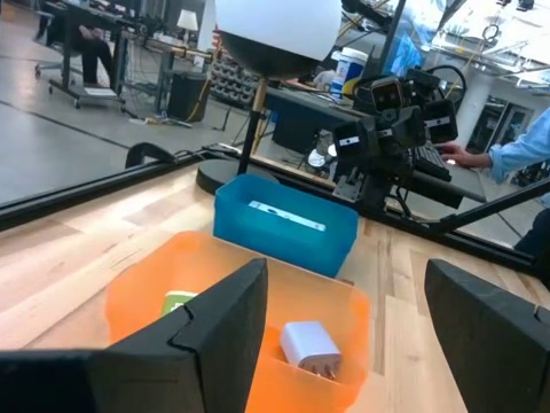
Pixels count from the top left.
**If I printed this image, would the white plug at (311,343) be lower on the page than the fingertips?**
Yes.

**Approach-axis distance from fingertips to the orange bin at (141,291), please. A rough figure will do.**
16 cm in the pointing direction.

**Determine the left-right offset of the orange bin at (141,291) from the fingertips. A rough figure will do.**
Around 15 cm left.

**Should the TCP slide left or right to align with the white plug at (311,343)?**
It's left for the white plug at (311,343).

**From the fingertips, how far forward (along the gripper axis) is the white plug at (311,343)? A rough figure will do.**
I'd say 15 cm.

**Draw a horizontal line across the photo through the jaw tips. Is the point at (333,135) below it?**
No.

